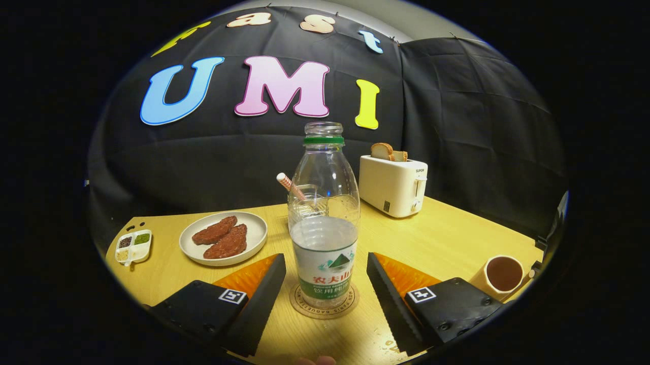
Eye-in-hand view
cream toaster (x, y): column 393, row 184
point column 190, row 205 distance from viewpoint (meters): 0.392
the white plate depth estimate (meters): 0.279
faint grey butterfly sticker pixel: not in frame
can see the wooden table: yes
